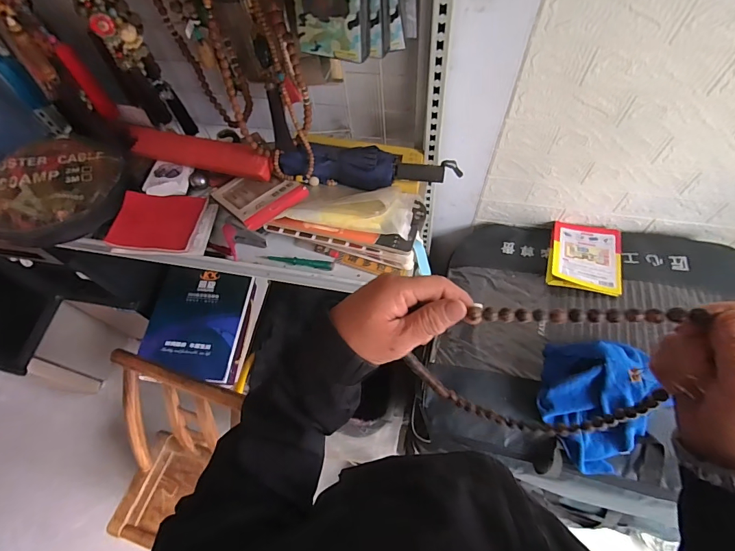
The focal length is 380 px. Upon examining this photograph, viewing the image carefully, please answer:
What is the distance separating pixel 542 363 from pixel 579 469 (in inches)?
7.94

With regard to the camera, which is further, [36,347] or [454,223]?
[36,347]

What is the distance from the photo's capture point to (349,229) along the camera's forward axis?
2.260ft

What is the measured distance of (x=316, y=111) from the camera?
788 mm

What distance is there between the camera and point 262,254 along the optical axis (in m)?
0.736

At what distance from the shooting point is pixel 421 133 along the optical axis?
758 mm

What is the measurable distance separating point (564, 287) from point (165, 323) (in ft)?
3.991

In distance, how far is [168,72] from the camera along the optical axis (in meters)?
0.787

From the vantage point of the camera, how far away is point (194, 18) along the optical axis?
598mm

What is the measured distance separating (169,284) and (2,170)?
64.1cm

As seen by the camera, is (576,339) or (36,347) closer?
(576,339)

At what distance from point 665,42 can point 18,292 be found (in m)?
1.727

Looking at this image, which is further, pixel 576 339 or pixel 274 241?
pixel 576 339

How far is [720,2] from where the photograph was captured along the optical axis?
52.8 cm

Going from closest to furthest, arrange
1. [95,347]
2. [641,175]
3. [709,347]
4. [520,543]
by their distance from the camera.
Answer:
[709,347] < [520,543] < [641,175] < [95,347]

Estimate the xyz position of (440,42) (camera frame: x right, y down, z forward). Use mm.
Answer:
(110, -352, 579)

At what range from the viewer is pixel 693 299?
81.2 cm

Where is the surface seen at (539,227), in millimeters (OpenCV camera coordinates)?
(457, -129, 1020)

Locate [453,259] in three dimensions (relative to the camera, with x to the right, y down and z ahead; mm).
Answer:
(227, -42, 1010)

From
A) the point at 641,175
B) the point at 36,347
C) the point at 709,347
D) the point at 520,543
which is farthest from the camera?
the point at 36,347

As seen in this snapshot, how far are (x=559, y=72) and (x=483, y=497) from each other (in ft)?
2.177

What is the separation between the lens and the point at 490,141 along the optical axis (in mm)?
812

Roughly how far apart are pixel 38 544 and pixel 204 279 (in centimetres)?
116.7
